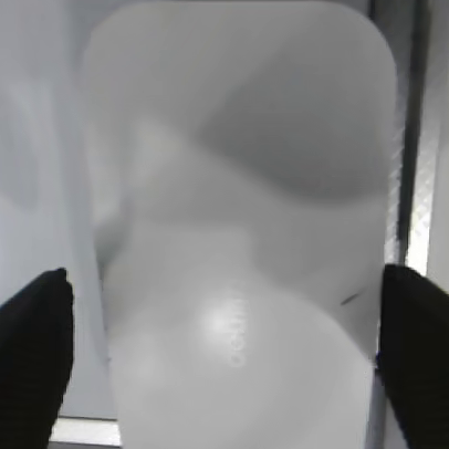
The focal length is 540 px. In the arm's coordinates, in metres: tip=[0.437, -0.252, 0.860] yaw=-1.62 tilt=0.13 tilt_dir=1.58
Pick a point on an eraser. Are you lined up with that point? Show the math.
Eraser: at (243, 243)
Spot straight below the gripper: (223, 299)
Offset right in the image ≈ 0.004 m
Offset up in the image ≈ 0.013 m
Image right, in the arm's axes = (cos(yaw), sin(yaw)) = (cos(-1.62), sin(-1.62)) = (-0.049, -0.999)
Image up, in the arm's axes = (-sin(yaw), cos(yaw)) = (0.999, -0.049)
Move = offset right × image right + offset up × image up = 0.004 × (-0.049, -0.999) + 0.013 × (0.999, -0.049) = (0.013, -0.005) m
New position = tip + move = (0.437, -0.252) + (0.013, -0.005) = (0.450, -0.257) m
Length of the move = √(0.013² + (-0.005)²) = 0.014 m
Lined up (within 0.02 m)? 0.014 < 0.02, so yes
